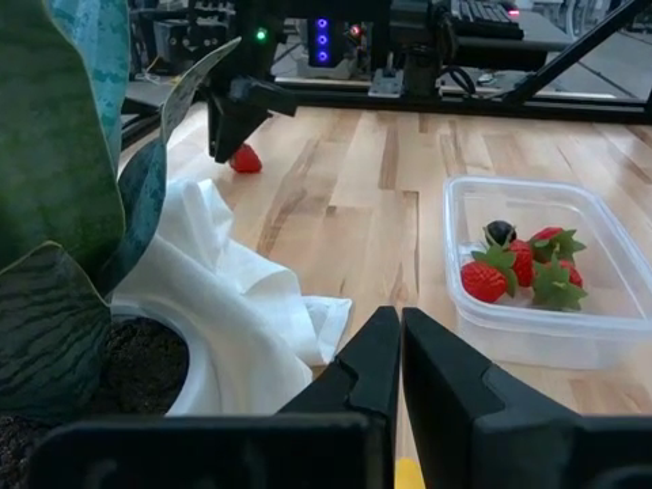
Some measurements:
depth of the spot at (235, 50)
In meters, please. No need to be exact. ~0.43 meters
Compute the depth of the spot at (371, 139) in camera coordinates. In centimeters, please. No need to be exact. ~60 centimeters
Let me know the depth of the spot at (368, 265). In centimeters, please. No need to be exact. ~37 centimeters
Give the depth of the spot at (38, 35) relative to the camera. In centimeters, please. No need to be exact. ~7 centimeters
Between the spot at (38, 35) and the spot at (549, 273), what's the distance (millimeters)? ~319 millimeters
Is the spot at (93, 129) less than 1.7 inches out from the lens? no
